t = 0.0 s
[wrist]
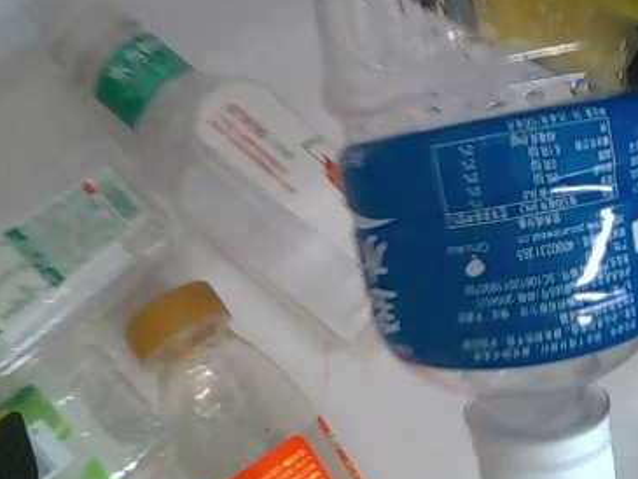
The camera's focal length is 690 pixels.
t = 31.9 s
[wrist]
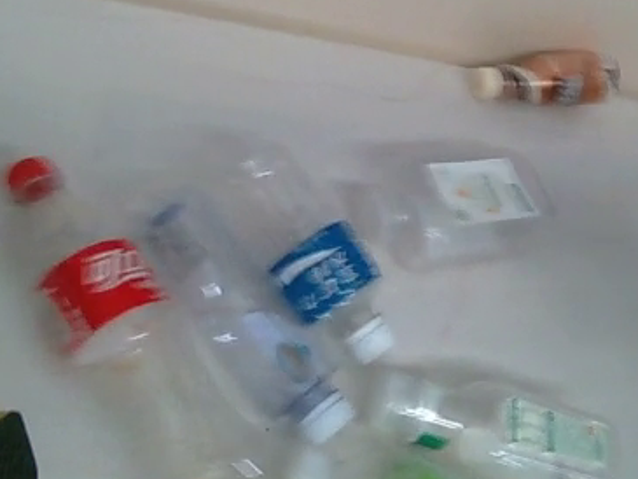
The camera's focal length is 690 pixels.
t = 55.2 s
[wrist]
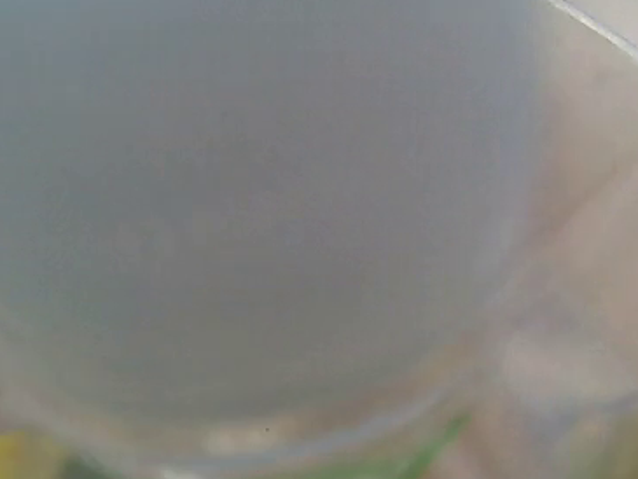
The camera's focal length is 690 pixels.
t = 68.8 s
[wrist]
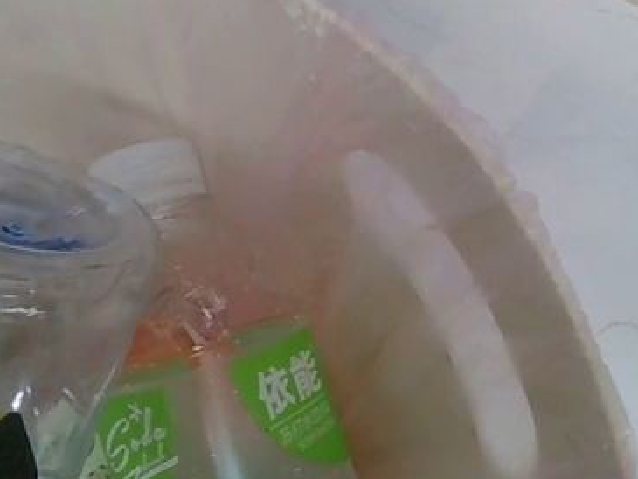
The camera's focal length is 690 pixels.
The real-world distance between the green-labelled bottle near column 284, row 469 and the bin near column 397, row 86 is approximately 10.3cm.
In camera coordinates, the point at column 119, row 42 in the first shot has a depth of 31.0cm.
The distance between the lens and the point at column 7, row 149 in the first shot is 31.7cm.
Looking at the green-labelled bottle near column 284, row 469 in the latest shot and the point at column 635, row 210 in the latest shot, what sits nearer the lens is the green-labelled bottle near column 284, row 469 in the latest shot.
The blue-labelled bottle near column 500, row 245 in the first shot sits 12.0cm from the camera.
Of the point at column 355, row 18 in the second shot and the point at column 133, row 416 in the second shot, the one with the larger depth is the point at column 355, row 18 in the second shot.
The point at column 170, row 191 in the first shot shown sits 32.5cm from the camera.
